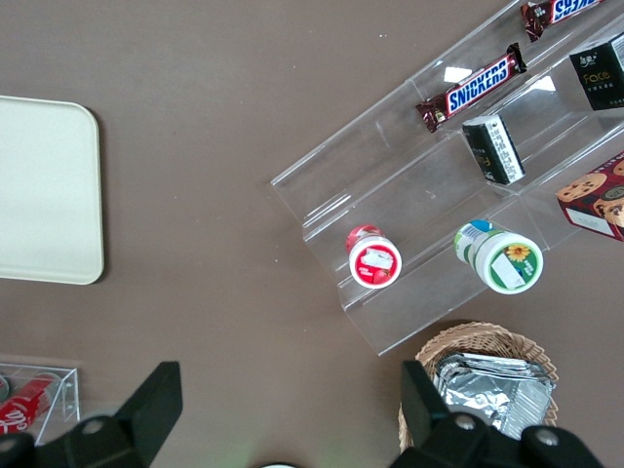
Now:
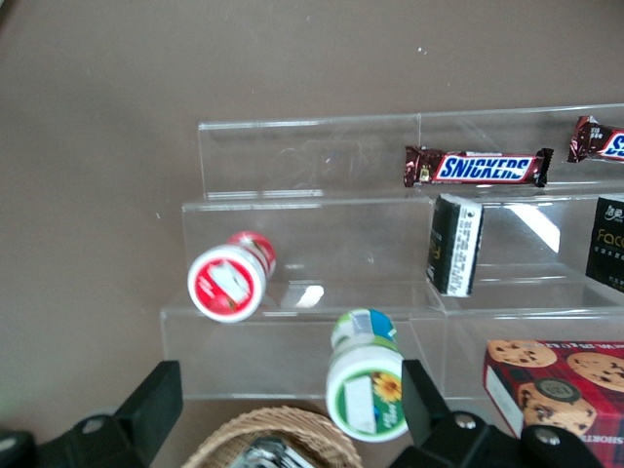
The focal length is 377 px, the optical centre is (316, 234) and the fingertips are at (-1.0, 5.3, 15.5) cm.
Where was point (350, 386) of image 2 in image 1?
[495, 265]
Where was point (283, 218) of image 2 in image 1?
[371, 205]
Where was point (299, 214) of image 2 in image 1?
[379, 194]
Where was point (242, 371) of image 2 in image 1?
[413, 311]
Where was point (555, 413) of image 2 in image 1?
[622, 205]
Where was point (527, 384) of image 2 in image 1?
[597, 201]
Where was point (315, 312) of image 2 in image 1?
[434, 247]
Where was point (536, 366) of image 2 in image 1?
[596, 188]
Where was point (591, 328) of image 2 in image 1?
[619, 142]
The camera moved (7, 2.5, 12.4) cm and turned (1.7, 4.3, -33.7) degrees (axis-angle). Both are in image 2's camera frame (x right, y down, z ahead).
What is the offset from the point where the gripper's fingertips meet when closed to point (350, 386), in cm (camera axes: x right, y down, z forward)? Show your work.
In image 1: (495, 265)
Lens distortion: small
Without the rotation = (495, 265) rotated by (-1.7, -4.3, 33.7) degrees = (415, 359)
Shift in x = 415 - 350 = 65 px
Pixels from centre = 415 - 316 = 99 px
Depth = (focal length * move right - pixels from centre * move ahead) / shift = (377 * 7 - 99 * 12.4) / 65 = (2639 - 1227.6) / 65 = 1411.4 / 65 = 21.7 cm
Right of the camera = (x - centre x) * depth / focal length = (350 - 316) * 21.7 / 377 = 2.0 cm
Down from the camera = (y - centre y) * depth / focal length = (386 - 234) * 21.7 / 377 = 8.7 cm
From the fingertips = (right, down, depth) - fingertips = (2.0, 8.7, 21.7) - (-1.0, 5.3, 15.5) = (3.0, 3.4, 6.2) cm
Between the fingers? no
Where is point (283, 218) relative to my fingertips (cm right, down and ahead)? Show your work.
In image 1: (371, 205)
Lens distortion: small
Without the rotation = (371, 205) rotated by (-1.7, -4.3, 33.7) degrees = (347, 243)
Shift in x = 347 - 283 = 64 px
Pixels from centre = 347 - 316 = 31 px
Depth = (focal length * move right - pixels from centre * move ahead) / shift = (377 * 7 - 31 * 12.4) / 64 = (2639 - 384.4) / 64 = 2254.6 / 64 = 35.2 cm
Right of the camera = (x - centre x) * depth / focal length = (283 - 316) * 35.2 / 377 = -3.1 cm
Down from the camera = (y - centre y) * depth / focal length = (218 - 234) * 35.2 / 377 = -1.5 cm
From the fingertips = (right, down, depth) - fingertips = (-3.1, -1.5, 35.2) - (-1.0, 5.3, 15.5) = (-2.1, -6.8, 19.7) cm
Between the fingers? no
